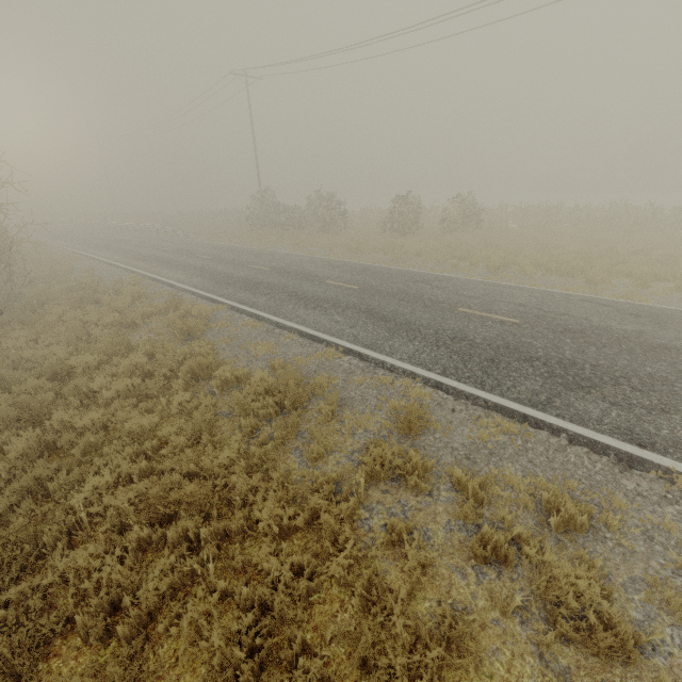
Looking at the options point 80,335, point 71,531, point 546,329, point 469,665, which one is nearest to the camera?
point 469,665

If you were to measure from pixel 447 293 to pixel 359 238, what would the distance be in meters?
13.4

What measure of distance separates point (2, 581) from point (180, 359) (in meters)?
5.15

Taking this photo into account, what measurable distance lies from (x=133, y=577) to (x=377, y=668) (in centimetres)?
297

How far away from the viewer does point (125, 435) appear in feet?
20.8

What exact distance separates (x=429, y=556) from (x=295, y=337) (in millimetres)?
6960

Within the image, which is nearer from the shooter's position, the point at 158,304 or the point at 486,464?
the point at 486,464

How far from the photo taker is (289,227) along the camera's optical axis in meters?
30.2

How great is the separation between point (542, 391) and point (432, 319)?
391 cm

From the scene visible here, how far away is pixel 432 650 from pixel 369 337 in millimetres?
6879

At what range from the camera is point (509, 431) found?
18.9 ft

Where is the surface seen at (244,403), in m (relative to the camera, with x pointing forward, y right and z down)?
(6.83, -1.93, 1.25)

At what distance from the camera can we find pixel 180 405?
280 inches

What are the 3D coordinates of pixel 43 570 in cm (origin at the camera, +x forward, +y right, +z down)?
(452, -394, 304)

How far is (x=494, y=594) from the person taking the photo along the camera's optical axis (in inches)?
147

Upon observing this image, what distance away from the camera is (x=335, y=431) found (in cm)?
628

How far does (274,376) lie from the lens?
8078 millimetres

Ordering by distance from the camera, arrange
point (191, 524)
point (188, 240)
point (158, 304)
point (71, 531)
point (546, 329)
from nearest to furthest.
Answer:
point (191, 524), point (71, 531), point (546, 329), point (158, 304), point (188, 240)

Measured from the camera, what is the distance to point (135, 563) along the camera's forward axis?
13.5ft

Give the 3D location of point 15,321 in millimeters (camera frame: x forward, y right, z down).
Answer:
(12727, -12150, -736)

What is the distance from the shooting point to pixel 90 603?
3736 millimetres

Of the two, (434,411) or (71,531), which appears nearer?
(71,531)

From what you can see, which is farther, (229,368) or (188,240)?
(188,240)
